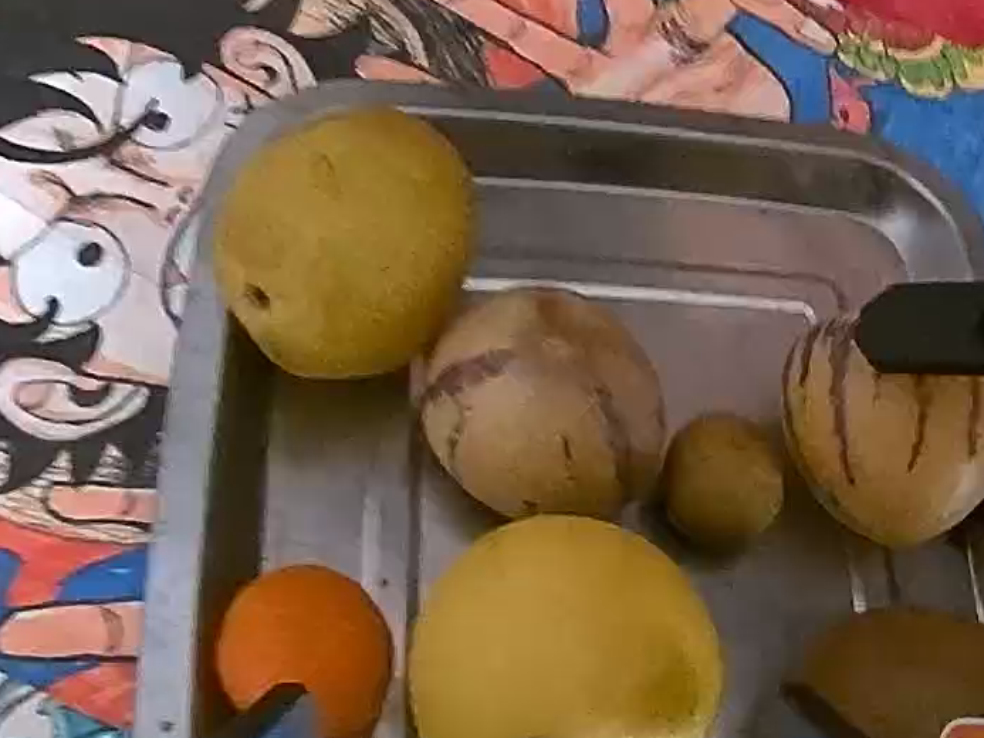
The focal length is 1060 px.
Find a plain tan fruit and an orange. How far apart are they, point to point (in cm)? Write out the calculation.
Plain tan fruit: pixel (538, 399), depth ~ 19.8 cm
Orange: pixel (305, 646), depth ~ 18.2 cm
Difference across the image ~ 6.1 cm
Depth difference = 19.8 - 18.2 = 1.6 cm
Total distance = sqrt(difference across the image**2 + depth difference**2) = sqrt(6.1**2 + 1.6**2) = 6.3 cm
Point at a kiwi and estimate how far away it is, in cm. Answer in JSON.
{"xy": [919, 677], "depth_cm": 17.7}
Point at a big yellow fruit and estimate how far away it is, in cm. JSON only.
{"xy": [570, 670], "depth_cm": 15.8}
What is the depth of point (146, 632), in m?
0.19
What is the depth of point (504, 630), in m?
0.16
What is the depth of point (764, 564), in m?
0.23
